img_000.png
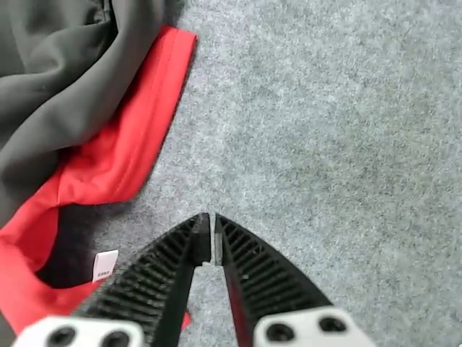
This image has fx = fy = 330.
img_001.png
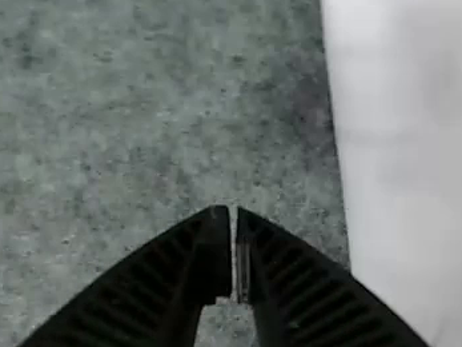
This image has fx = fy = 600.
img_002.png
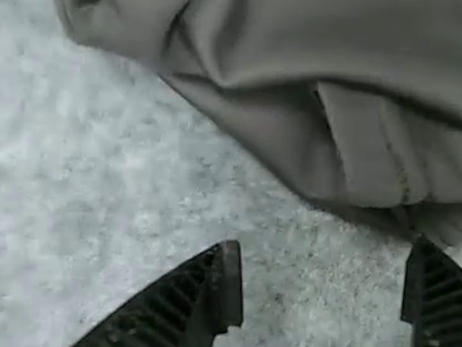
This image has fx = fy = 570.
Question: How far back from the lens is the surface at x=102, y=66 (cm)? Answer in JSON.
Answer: {"answer_cm": 16.0}

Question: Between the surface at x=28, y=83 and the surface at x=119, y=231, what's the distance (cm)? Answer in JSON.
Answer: {"answer_cm": 4.6}

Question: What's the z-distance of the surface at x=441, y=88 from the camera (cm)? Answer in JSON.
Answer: {"answer_cm": 14.3}

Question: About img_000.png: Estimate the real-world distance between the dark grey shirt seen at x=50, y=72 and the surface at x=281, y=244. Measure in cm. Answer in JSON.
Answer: {"answer_cm": 15.2}

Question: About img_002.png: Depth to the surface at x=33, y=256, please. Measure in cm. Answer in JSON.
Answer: {"answer_cm": 15.6}

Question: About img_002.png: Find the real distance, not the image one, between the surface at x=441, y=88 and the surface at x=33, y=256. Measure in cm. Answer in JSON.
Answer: {"answer_cm": 11.5}

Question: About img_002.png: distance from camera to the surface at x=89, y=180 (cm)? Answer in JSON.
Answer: {"answer_cm": 15.8}

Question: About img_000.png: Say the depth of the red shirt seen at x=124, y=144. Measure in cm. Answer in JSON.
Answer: {"answer_cm": 17.5}

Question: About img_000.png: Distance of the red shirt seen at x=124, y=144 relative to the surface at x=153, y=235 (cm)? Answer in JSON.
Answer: {"answer_cm": 5.7}

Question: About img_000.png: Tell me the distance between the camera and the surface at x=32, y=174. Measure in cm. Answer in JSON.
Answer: {"answer_cm": 16.6}

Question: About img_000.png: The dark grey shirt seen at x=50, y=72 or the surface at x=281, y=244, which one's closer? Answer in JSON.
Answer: {"answer": "dark grey shirt seen at x=50, y=72"}

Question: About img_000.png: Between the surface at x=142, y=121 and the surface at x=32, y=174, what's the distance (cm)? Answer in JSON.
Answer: {"answer_cm": 6.1}

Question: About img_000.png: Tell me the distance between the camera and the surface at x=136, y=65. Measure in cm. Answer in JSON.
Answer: {"answer_cm": 17.0}

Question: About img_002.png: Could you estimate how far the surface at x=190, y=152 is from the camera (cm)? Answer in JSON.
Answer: {"answer_cm": 16.3}

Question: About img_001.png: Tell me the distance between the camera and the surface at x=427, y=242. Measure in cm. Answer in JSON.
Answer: {"answer_cm": 16.4}

